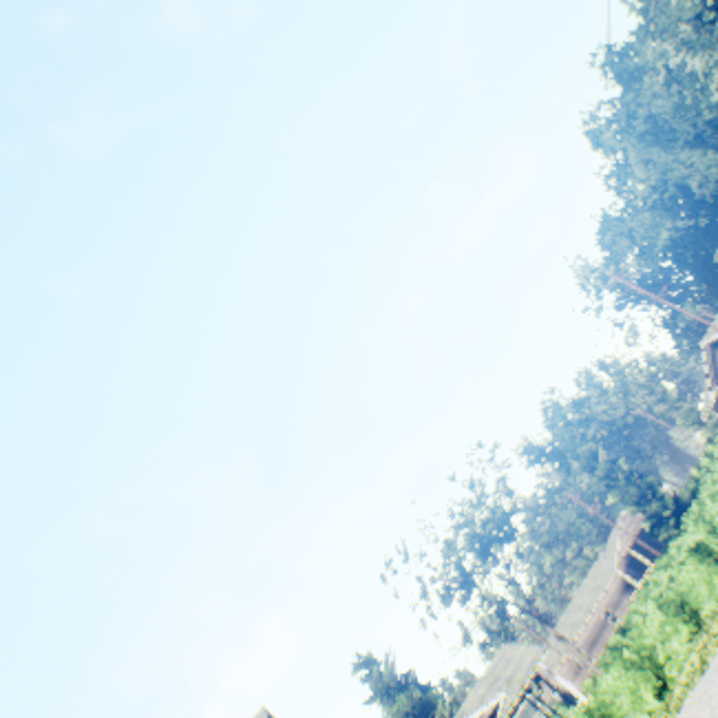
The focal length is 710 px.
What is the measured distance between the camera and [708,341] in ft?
161

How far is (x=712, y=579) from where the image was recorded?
24939 mm

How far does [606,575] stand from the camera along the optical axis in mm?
73750

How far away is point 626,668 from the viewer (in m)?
24.0

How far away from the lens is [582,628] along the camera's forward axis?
72186mm

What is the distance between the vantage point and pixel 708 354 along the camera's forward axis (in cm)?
5082

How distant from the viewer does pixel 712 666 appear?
1478cm

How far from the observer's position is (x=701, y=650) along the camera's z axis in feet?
57.3
